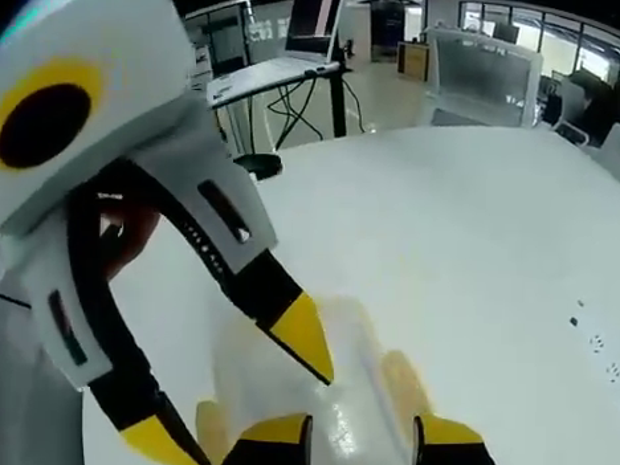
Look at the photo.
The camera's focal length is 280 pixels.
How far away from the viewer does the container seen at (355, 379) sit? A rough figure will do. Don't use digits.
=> Eight inches.
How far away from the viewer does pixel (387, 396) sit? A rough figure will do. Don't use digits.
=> Seven inches.
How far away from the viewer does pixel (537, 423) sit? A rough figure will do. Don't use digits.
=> Five inches.
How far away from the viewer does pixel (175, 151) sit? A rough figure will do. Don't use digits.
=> Three inches.
